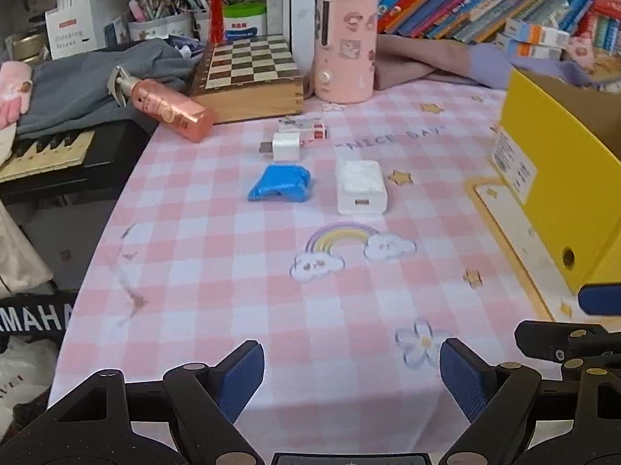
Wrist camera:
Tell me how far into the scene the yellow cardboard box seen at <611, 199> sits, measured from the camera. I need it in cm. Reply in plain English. The yellow cardboard box seen at <611, 199> lies at roughly 24.5 centimetres from the camera.
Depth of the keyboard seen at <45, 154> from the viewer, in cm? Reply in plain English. The camera is separated from the keyboard seen at <45, 154> by 39.7 centimetres.
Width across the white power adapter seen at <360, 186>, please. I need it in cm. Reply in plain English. The physical width of the white power adapter seen at <360, 186> comes out to 4.4 centimetres.
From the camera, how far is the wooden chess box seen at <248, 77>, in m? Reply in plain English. The camera is separated from the wooden chess box seen at <248, 77> by 0.471 metres.
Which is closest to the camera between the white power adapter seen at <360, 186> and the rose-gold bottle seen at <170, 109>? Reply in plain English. Of the white power adapter seen at <360, 186> and the rose-gold bottle seen at <170, 109>, the lower depth value goes to the white power adapter.
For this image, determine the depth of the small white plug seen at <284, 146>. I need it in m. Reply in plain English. The distance between the lens and the small white plug seen at <284, 146> is 0.395 metres.
